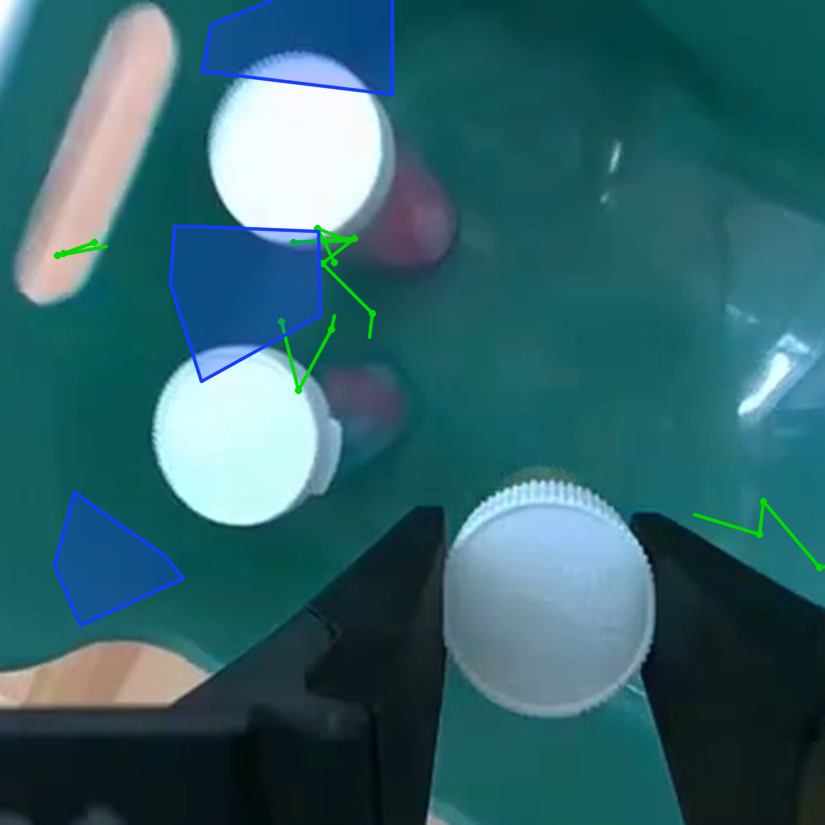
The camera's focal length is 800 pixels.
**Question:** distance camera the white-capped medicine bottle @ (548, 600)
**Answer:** Roughly 9.7 centimetres

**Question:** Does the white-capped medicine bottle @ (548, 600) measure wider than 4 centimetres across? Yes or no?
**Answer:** No

